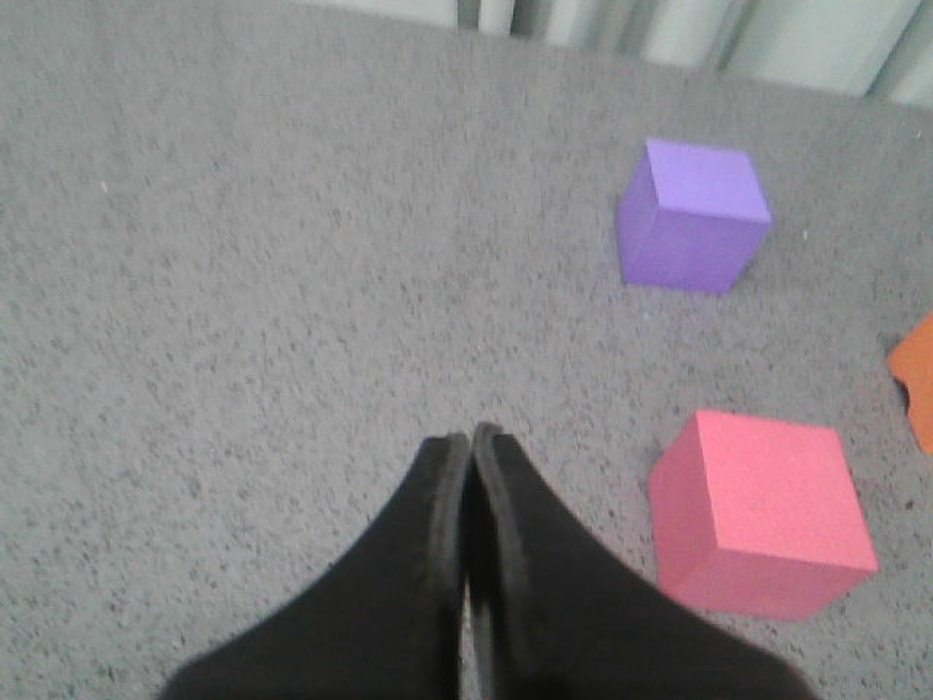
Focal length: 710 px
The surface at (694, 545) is 39 mm above the table.
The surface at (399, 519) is 201 mm above the table.
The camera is 285 mm above the table.
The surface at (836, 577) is 48 mm above the table.
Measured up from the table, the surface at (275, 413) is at 0 mm.
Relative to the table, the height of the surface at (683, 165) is 59 mm.
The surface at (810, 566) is 53 mm above the table.
